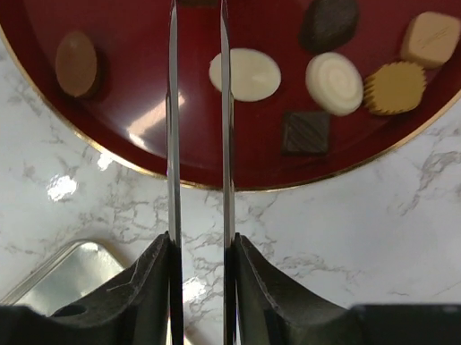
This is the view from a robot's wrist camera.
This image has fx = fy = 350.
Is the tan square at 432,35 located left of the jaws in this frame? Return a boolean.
false
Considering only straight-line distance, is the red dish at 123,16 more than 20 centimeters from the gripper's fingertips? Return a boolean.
false
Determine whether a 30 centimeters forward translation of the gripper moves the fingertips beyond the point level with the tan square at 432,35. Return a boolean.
true
